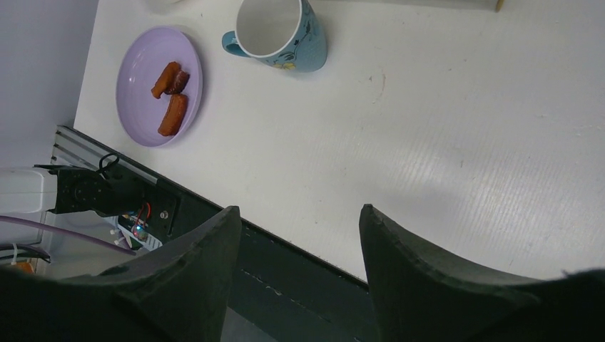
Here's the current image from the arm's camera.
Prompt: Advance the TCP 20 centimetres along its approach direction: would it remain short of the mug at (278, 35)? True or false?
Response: true

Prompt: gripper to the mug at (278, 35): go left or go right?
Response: Aligning the TCP with the mug at (278, 35) requires a shift to the left.

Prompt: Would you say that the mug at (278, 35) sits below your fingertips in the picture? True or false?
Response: False.

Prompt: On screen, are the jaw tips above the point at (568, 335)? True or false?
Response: True.

